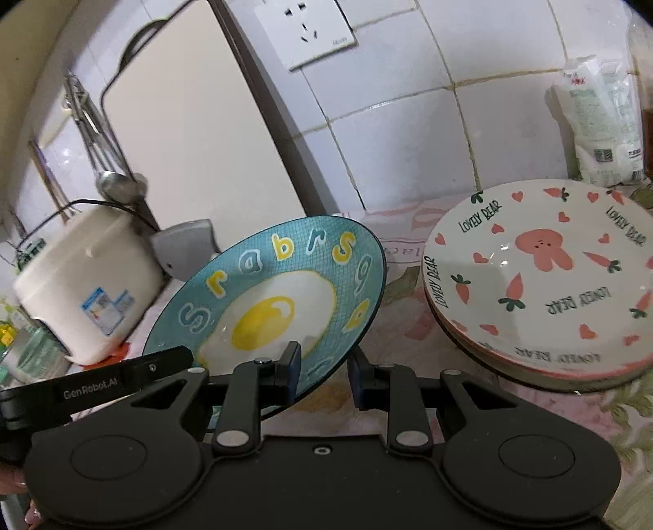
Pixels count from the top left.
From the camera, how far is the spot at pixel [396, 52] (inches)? Roughly 9.7 in.
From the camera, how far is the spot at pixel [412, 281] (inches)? Roughly 10.0 in.
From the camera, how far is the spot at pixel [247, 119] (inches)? Roughly 12.0 in.
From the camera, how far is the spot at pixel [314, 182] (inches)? Roughly 15.2 in.
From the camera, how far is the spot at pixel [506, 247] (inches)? Roughly 8.2 in.
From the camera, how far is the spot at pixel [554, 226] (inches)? Roughly 7.6 in.
